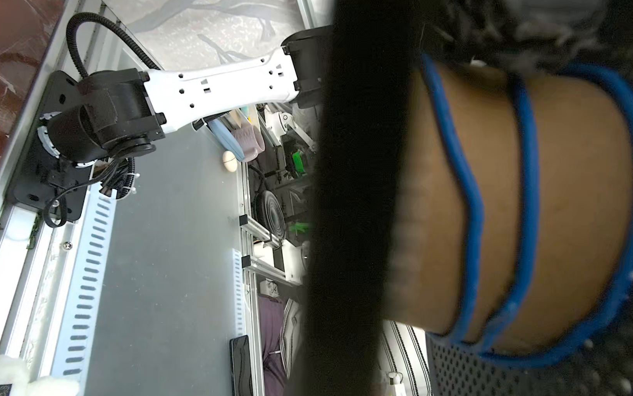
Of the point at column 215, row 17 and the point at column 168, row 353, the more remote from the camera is the point at column 215, row 17.
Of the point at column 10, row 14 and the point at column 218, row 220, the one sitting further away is the point at column 218, row 220.
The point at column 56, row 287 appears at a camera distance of 0.30 m.
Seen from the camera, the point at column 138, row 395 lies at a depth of 0.35 m.
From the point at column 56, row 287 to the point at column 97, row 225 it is 0.09 m.
